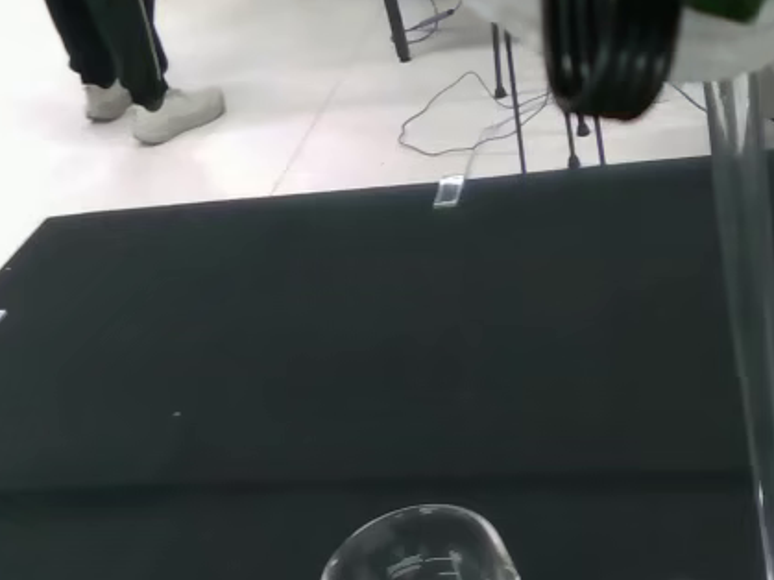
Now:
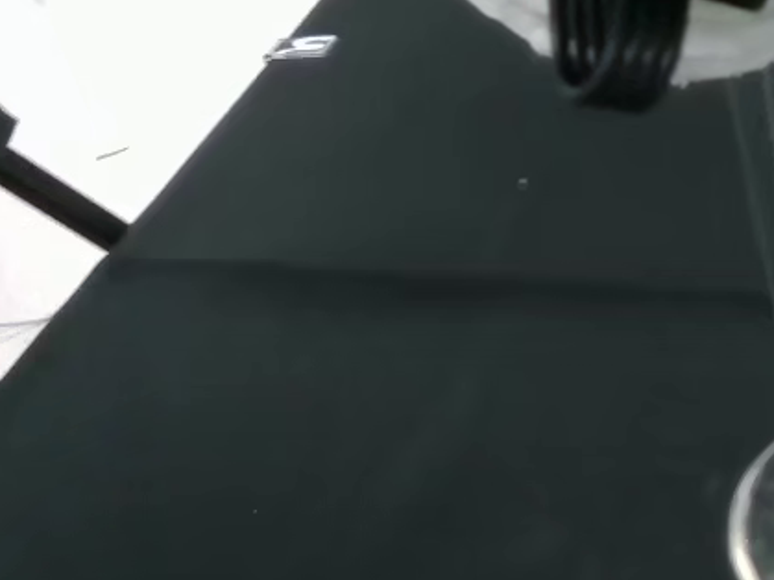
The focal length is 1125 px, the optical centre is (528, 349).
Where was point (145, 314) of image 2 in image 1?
out of view
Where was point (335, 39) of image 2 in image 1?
[4, 313]
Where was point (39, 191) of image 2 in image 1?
out of view
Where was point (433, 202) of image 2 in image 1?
[100, 436]
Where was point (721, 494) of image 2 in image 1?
out of view
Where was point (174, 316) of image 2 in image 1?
out of view
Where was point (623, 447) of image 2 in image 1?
out of view
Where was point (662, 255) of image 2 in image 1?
[290, 460]
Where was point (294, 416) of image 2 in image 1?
out of view
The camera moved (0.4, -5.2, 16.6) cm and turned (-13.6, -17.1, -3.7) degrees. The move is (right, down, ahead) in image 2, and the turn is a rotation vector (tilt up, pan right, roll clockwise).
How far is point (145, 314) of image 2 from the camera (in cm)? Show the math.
Match in image 1: out of view, so can't triangulate
Estimated depth ≈ 54.7 cm
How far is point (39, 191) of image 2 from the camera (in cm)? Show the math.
Match in image 1: out of view, so can't triangulate
Estimated depth ≈ 60.9 cm
